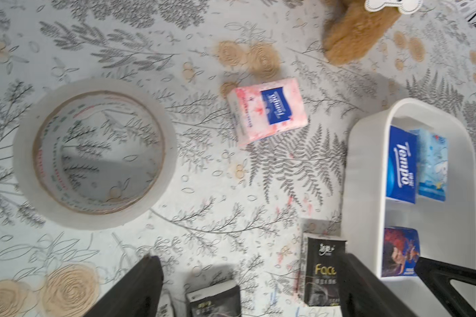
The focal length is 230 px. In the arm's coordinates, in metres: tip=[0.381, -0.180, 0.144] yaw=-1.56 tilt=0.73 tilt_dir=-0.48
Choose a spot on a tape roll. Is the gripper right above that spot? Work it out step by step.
Tape roll: at (95, 143)
Where the gripper would land: (189, 213)
Gap right in the image ≈ -0.081 m
Gap up in the image ≈ 0.059 m
Image right, in the arm's axes = (cos(yaw), sin(yaw)) = (cos(-1.56), sin(-1.56)) = (0.011, -1.000)
Image up, in the arm's axes = (-sin(yaw), cos(yaw)) = (1.000, 0.011)
Move = gap right · image right + gap up · image up = -0.081 · (0.011, -1.000) + 0.059 · (1.000, 0.011) = (0.058, 0.082) m
Goal = tip + move = (0.381, -0.180) + (0.058, 0.082) = (0.439, -0.098) m
Length of the move = √(0.058² + 0.082²) = 0.100 m
Lined up (within 0.02 m)? 0.100 ≥ 0.02, so no
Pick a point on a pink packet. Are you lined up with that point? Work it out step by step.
Pink packet: at (268, 107)
Where the gripper would land: (189, 213)
Gap right in the image ≈ 0.068 m
Gap up in the image ≈ 0.095 m
Image right, in the arm's axes = (cos(yaw), sin(yaw)) = (cos(-1.56), sin(-1.56)) = (0.011, -1.000)
Image up, in the arm's axes = (-sin(yaw), cos(yaw)) = (1.000, 0.011)
Move = gap right · image right + gap up · image up = 0.068 · (0.011, -1.000) + 0.095 · (1.000, 0.011) = (0.096, -0.067) m
Goal = tip + move = (0.381, -0.180) + (0.096, -0.067) = (0.477, -0.247) m
Length of the move = √(0.096² + (-0.067)²) = 0.117 m
Lined up (within 0.02 m)? 0.117 ≥ 0.02, so no
